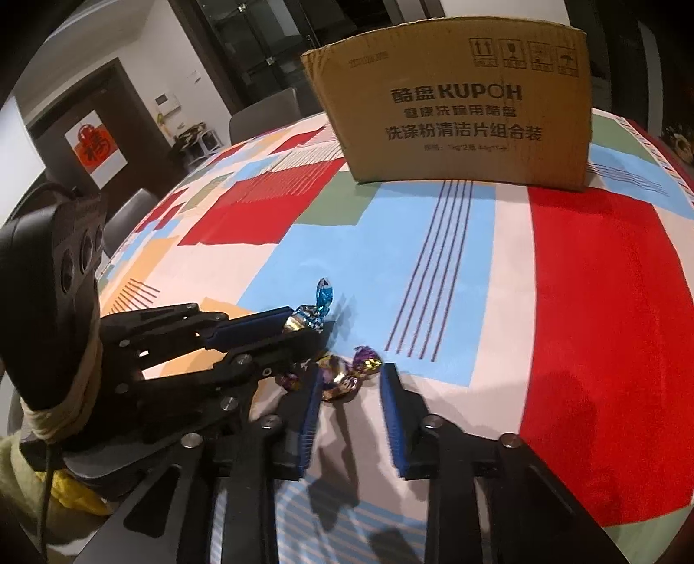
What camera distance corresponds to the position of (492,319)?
5.18 inches

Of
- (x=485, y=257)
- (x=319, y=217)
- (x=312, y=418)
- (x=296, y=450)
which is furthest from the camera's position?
(x=319, y=217)

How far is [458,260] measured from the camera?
0.163 metres

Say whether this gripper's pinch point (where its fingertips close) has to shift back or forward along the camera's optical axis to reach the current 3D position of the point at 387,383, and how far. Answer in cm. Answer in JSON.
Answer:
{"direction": "back", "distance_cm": 2.4}

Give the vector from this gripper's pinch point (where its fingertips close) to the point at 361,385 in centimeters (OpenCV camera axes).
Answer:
(0.5, 0.9, 0.6)

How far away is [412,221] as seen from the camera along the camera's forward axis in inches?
7.87

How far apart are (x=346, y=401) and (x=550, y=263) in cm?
15.1

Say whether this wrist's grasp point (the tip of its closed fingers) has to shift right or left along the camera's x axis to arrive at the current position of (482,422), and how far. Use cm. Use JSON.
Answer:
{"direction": "right", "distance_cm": 5.9}

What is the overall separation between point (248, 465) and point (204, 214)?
1.472 feet

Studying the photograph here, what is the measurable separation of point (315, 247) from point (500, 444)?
19.4 centimetres

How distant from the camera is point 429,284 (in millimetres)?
160

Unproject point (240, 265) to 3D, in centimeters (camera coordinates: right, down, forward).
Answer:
(-10.8, -3.3, 24.5)

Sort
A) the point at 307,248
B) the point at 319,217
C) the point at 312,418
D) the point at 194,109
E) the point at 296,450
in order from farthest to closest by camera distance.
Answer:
the point at 194,109, the point at 319,217, the point at 307,248, the point at 312,418, the point at 296,450

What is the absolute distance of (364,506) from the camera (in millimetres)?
97

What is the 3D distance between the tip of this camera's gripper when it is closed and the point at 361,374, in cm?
0.9

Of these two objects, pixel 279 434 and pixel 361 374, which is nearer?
pixel 279 434

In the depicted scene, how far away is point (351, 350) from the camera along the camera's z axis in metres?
0.150

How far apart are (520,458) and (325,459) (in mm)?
94

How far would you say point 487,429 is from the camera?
0.100 m

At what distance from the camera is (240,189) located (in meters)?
0.395

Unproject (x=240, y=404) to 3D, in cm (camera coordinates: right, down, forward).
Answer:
(-4.3, 4.1, 9.2)

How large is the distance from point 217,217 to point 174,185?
2012 mm

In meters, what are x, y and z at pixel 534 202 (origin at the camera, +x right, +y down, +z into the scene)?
(0.149, -0.079, 0.170)

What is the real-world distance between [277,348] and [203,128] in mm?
2311

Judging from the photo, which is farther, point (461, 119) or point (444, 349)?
point (461, 119)

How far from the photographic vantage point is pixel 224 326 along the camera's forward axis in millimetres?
137

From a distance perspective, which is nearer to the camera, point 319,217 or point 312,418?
point 312,418
